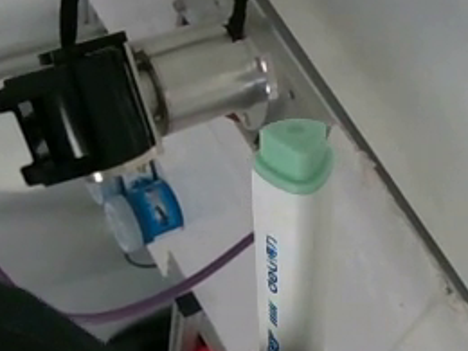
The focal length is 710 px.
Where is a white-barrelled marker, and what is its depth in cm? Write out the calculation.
Position in the image: (285, 278)
Endpoints: (259, 339), (322, 341)
Span in the image = sqrt((322 - 259)**2 + (341 - 339)**2) = 63 px
Real span ~ 1.1 cm
Depth = focal length * real span / span in the image = 710 * 1.1 / 63 = 12.4 cm
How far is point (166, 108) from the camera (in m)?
0.458
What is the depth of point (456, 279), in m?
0.404
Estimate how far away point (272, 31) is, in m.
0.459
